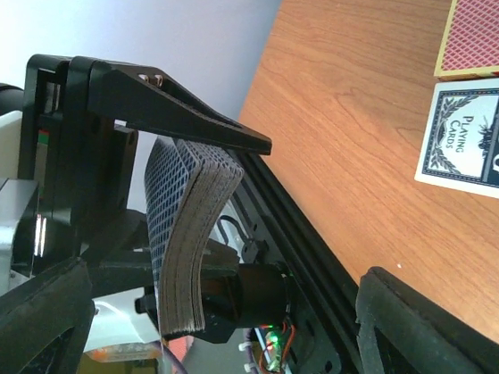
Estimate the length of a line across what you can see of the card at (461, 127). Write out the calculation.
Actual size: about 6.4 cm
Opposite edges: (461, 81), (461, 190)
Apparent size = 190 - 81 = 109 px
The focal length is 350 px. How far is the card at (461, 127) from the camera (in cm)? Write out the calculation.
Depth = focal length * actual size / apparent size = 350 * 6.4 / 109 = 20.6 cm
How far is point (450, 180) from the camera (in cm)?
20.3
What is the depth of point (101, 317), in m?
0.287
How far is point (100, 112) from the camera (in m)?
0.134
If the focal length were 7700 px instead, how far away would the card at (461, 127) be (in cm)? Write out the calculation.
Depth = focal length * actual size / apparent size = 7700 * 6.4 / 109 = 452.1 cm
